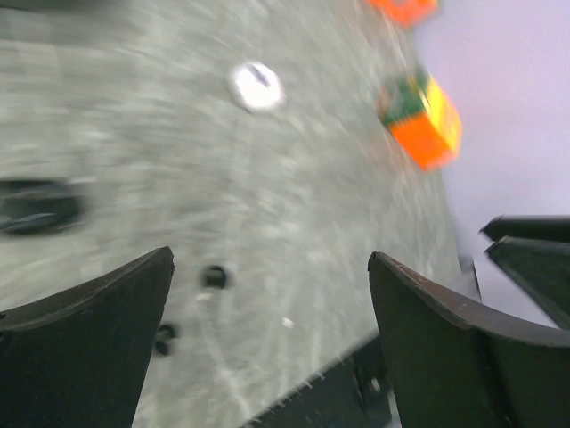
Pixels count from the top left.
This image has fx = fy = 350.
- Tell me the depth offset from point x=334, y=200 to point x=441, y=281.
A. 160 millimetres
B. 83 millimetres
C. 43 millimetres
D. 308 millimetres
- A.
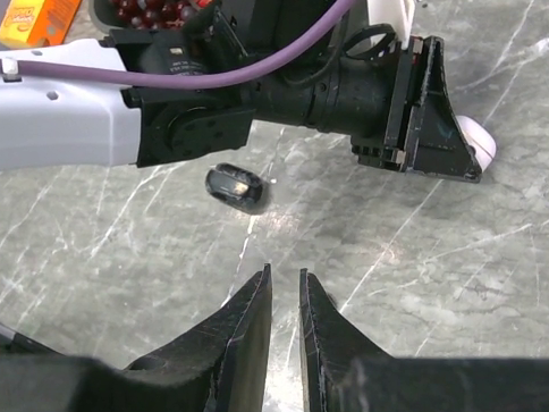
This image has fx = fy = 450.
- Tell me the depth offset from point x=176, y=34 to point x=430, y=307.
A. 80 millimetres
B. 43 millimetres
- A.
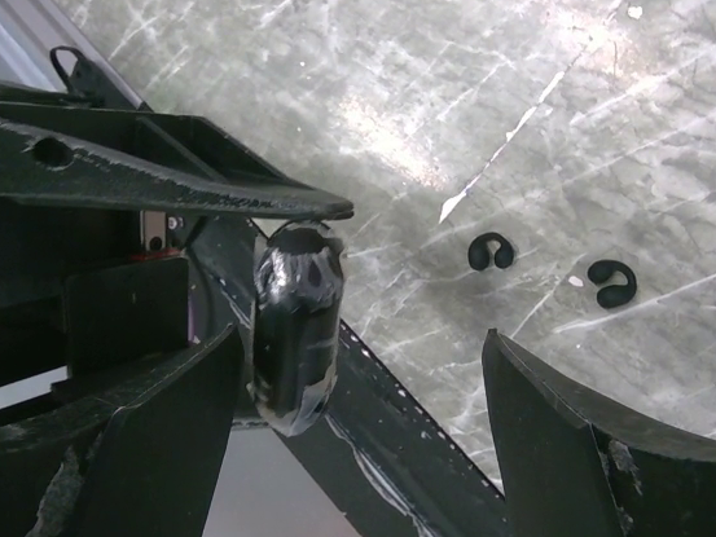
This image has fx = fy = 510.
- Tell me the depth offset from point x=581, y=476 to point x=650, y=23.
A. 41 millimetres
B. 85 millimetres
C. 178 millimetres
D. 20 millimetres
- C.
